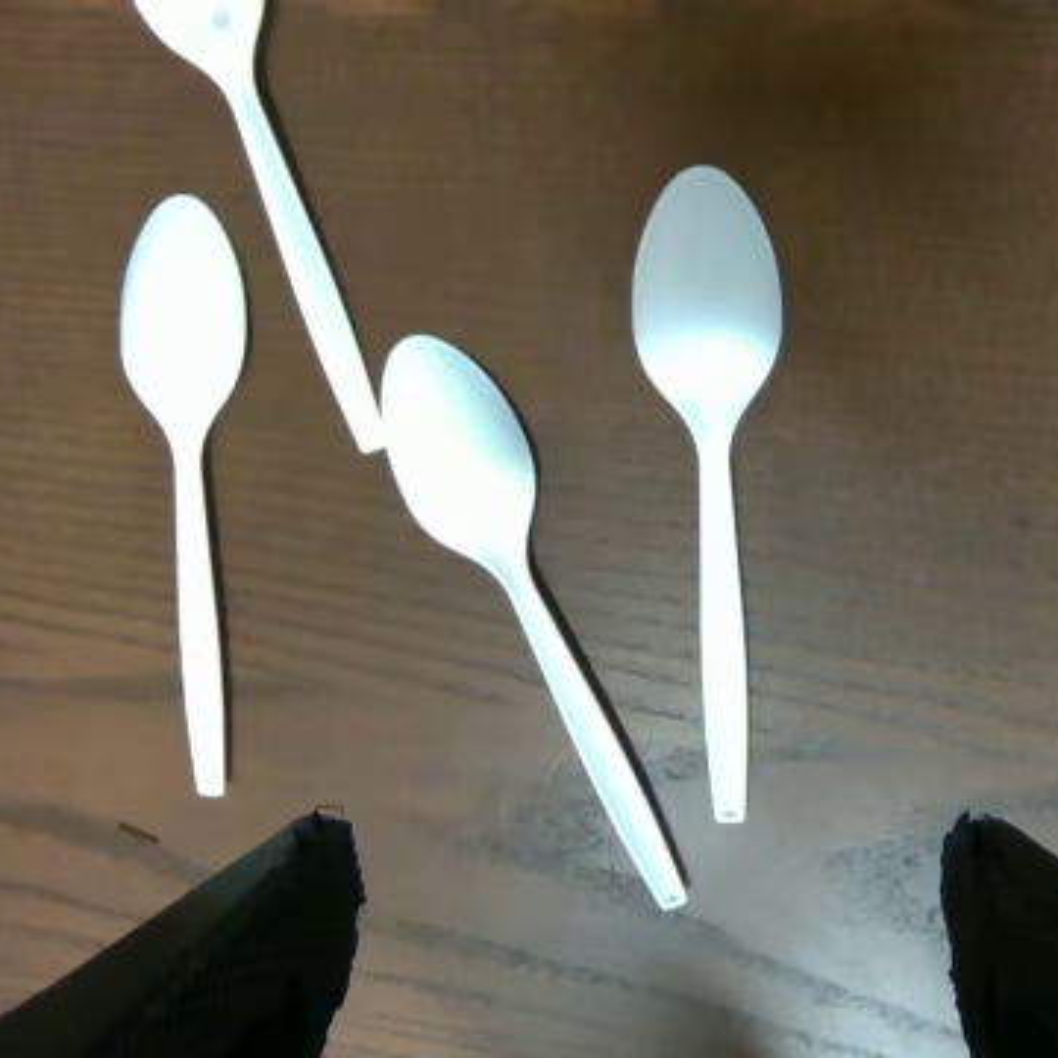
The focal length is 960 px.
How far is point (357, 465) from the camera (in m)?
0.261
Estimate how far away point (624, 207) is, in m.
0.242
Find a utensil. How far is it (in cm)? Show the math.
Pixel: (706, 283)
Edges: (706, 168), (706, 750)
Size in the image = 750 - 168 = 582 px
Real size ≈ 15.0 cm
Distance = focal length · real size / size in the image = 960 · 15.0 / 582 = 24.7 cm
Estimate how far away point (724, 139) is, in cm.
23.7
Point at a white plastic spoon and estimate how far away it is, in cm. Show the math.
Pixel: (183, 292)
Edges: (183, 198), (183, 695)
Size in the image = 695 - 198 = 497 px
Real size ≈ 14.0 cm
Distance = focal length · real size / size in the image = 960 · 14.0 / 497 = 27.0 cm
